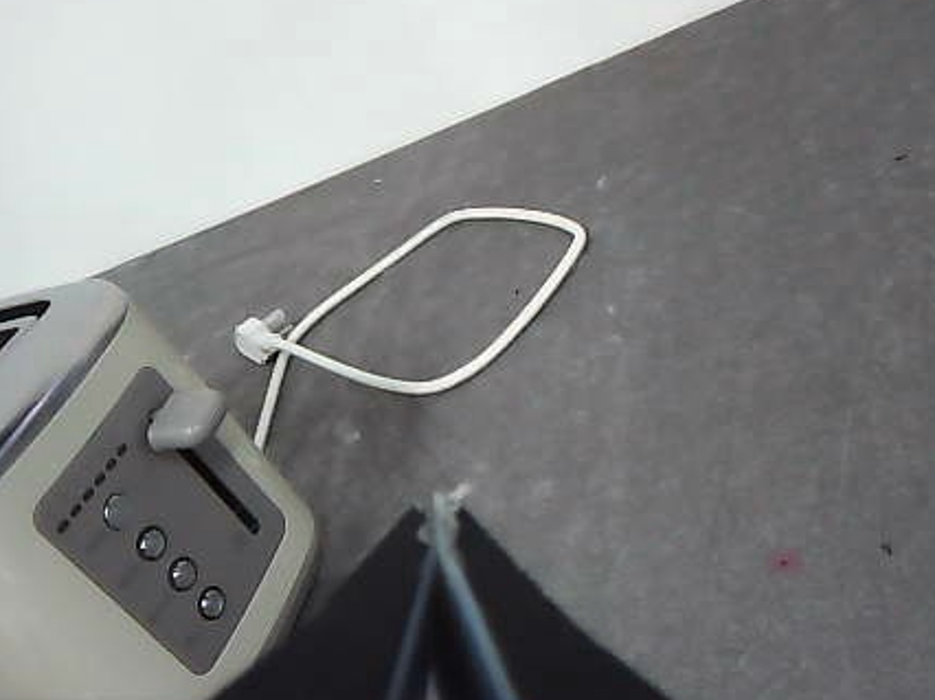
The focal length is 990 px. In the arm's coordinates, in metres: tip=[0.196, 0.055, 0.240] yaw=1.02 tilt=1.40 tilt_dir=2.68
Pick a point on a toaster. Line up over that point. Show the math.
Toaster: at (9, 512)
Going straight down, the gripper lands: below the image
Gap right in the image ~ -0.207 m
Gap up in the image ~ 0.166 m
Image right, in the arm's axes = (cos(yaw), sin(yaw)) = (cos(1.02), sin(1.02)) = (0.523, 0.852)
Image up, in the arm's axes = (-sin(yaw), cos(yaw)) = (-0.852, 0.523)
Move = gap right * image right + gap up * image up = -0.207 * (0.523, 0.852) + 0.166 * (-0.852, 0.523) = (-0.250, -0.090) m
Target = tip + move = (0.196, 0.055) + (-0.250, -0.090) = (-0.054, -0.035) m
Distance to move = sqrt((-0.250)**2 + (-0.090)**2) = 0.266 m
Lined up before the move (within 0.02 m)? 0.266 >= 0.02, so no
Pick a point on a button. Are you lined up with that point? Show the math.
Button: at (181, 573)
Going straight down, the gripper lands: below the image
Gap right in the image ~ -0.192 m
Gap up in the image ~ 0.193 m
Image right, in the arm's axes = (cos(yaw), sin(yaw)) = (cos(1.02), sin(1.02)) = (0.523, 0.852)
Image up, in the arm's axes = (-sin(yaw), cos(yaw)) = (-0.852, 0.523)
Move = gap right * image right + gap up * image up = -0.192 * (0.523, 0.852) + 0.193 * (-0.852, 0.523) = (-0.265, -0.063) m
Target = tip + move = (0.196, 0.055) + (-0.265, -0.063) = (-0.069, -0.008) m
Distance to move = sqrt((-0.265)**2 + (-0.063)**2) = 0.272 m
Lined up (within 0.02 m)? 0.272 >= 0.02, so no
